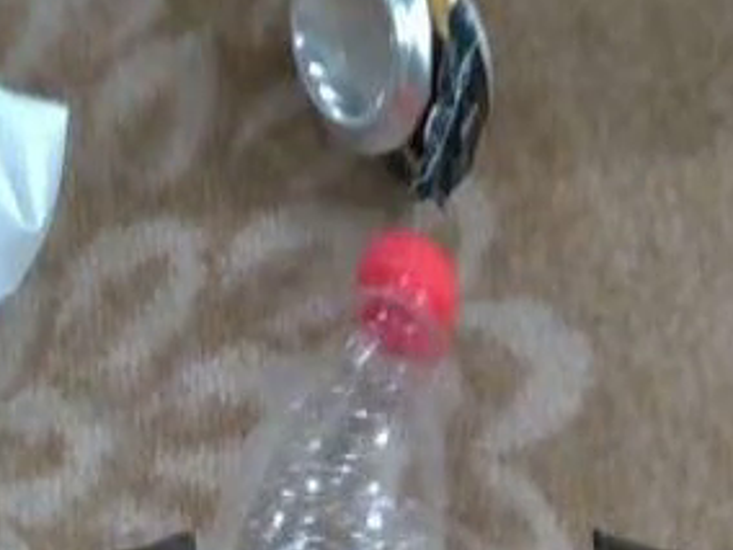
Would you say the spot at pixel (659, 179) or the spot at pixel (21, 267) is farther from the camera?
spot at pixel (659, 179)
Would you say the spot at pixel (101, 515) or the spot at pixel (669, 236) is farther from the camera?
spot at pixel (669, 236)
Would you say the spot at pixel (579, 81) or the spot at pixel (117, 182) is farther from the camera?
spot at pixel (579, 81)
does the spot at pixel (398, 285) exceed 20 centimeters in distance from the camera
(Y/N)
Y.
